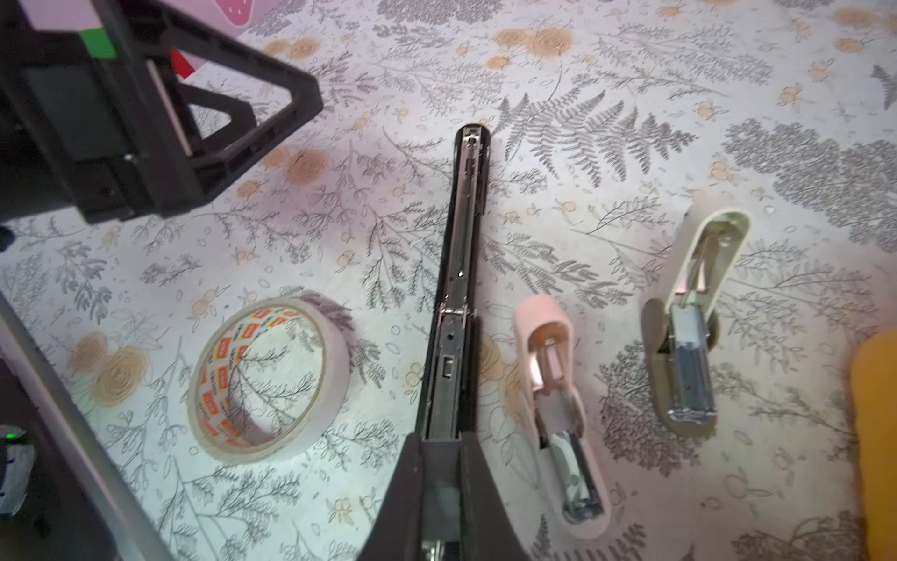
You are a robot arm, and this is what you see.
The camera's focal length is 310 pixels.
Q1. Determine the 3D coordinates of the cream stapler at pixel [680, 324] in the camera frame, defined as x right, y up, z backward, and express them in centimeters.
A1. (12.4, -2.5, -16.4)

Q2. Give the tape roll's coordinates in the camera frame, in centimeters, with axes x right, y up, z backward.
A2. (-11.5, -6.9, -20.8)

